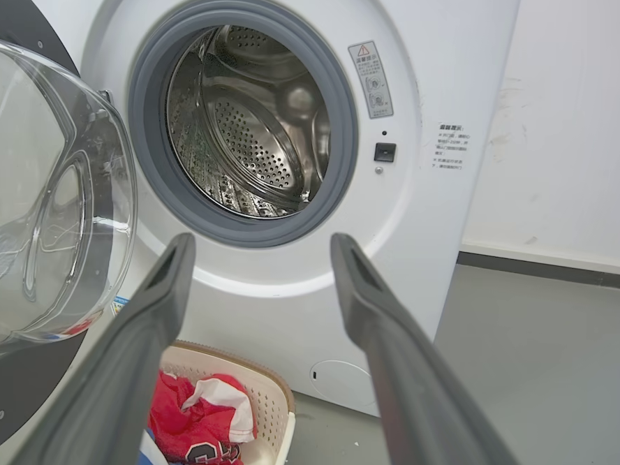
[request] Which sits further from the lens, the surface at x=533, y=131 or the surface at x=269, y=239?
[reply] the surface at x=533, y=131
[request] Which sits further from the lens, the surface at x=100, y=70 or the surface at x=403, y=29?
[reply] the surface at x=100, y=70
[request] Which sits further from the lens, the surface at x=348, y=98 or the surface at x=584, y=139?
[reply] the surface at x=584, y=139
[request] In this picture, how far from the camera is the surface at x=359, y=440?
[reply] 605 millimetres
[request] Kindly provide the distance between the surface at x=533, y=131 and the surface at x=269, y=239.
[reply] 743 millimetres
